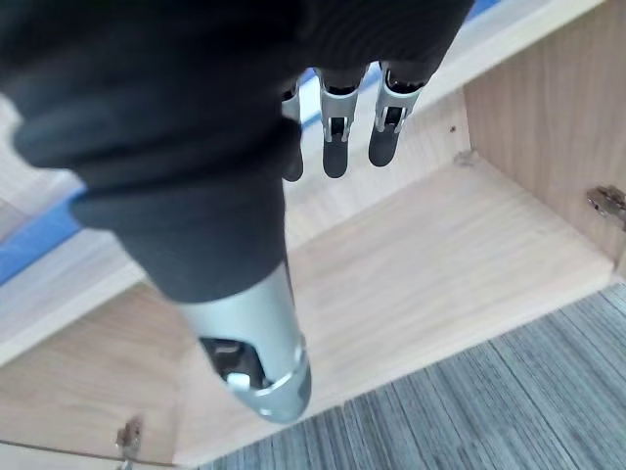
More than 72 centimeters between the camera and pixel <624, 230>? Nope
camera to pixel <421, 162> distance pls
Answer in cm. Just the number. 55.4
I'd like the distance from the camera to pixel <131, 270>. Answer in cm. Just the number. 24.8
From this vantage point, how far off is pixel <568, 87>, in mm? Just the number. 293
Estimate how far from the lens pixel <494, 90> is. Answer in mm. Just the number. 404
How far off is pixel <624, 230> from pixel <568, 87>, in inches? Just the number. 7.2
